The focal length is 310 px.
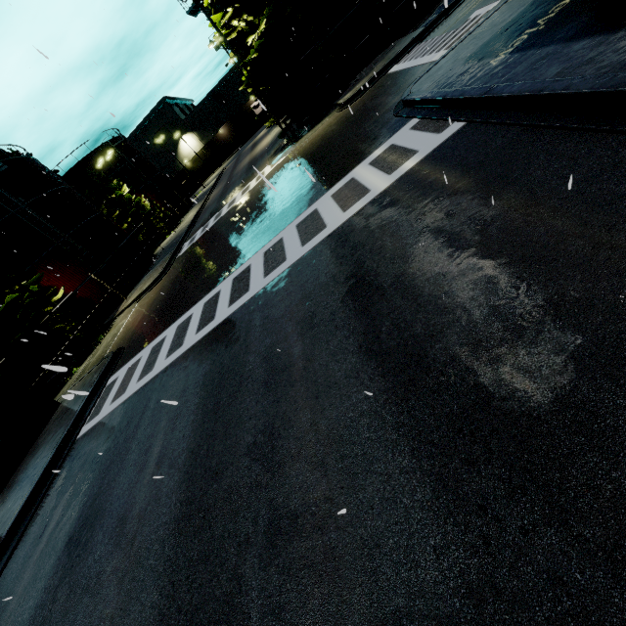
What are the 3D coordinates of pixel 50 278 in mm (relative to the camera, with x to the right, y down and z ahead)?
(-19639, -2597, 23406)

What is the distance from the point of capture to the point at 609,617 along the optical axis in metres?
1.78

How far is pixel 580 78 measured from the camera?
4.70 metres

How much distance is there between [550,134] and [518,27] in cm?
532

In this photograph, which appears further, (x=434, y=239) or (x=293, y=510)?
(x=434, y=239)

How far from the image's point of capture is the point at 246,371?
20.1 feet

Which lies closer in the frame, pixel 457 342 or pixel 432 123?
pixel 457 342

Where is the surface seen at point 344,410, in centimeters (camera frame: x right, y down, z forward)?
(40, 123, 396)

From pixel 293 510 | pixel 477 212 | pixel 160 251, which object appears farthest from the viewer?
pixel 160 251

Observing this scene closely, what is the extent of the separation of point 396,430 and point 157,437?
5.64 meters

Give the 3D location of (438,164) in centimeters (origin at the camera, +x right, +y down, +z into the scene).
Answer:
(259, -306, 646)

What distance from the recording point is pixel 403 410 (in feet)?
11.3

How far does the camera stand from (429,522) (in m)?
2.62

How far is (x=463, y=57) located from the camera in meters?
9.00

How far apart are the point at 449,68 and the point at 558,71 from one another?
4922 millimetres

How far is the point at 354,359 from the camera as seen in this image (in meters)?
4.43

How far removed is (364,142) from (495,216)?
26.2 feet

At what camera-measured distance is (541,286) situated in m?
3.32

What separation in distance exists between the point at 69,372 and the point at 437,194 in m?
23.8

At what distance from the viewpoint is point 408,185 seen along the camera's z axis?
674 cm

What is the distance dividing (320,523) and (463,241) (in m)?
4.06

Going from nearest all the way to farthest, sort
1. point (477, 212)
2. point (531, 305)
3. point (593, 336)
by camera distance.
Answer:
point (593, 336), point (531, 305), point (477, 212)
